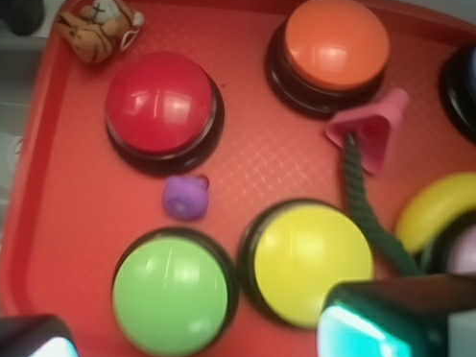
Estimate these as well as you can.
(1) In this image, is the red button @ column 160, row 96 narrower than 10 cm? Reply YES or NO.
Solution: YES
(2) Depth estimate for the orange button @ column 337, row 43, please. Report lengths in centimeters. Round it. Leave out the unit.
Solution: 20
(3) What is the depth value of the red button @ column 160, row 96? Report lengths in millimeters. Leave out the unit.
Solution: 197
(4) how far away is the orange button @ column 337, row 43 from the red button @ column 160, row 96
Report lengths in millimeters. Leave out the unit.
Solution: 121
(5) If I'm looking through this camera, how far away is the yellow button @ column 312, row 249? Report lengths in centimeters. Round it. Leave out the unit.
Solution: 18
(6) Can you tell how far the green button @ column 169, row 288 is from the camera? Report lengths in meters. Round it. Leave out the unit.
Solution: 0.19
